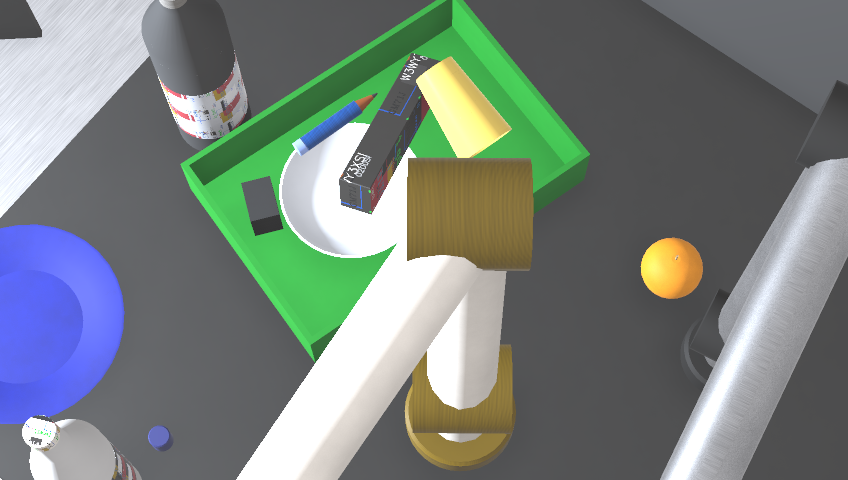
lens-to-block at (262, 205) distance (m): 1.67
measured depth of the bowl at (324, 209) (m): 1.71
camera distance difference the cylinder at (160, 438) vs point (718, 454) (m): 0.49
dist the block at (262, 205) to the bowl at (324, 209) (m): 0.08
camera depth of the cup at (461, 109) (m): 1.64
